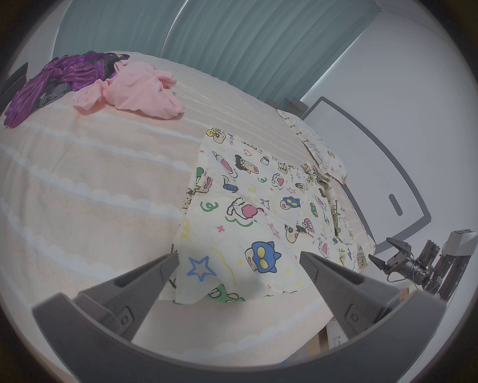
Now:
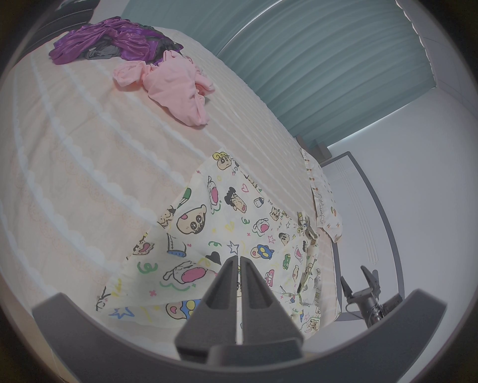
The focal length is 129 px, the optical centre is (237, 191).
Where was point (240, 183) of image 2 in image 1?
[242, 149]
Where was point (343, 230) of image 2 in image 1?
[347, 170]
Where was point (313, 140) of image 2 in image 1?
[284, 98]
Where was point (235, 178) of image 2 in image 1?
[235, 147]
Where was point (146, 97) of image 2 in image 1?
[115, 110]
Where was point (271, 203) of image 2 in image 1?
[276, 159]
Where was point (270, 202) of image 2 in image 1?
[274, 158]
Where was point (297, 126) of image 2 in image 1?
[263, 91]
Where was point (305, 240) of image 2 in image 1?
[319, 187]
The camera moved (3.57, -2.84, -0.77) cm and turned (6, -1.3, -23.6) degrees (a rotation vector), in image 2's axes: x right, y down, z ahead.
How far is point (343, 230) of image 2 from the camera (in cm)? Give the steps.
Match in image 1: (347, 170)
Lens distortion: too large to triangulate
Depth: about 81.4 cm
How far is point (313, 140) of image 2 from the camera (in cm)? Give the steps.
Match in image 1: (284, 98)
Lens distortion: too large to triangulate
Depth: about 147.1 cm
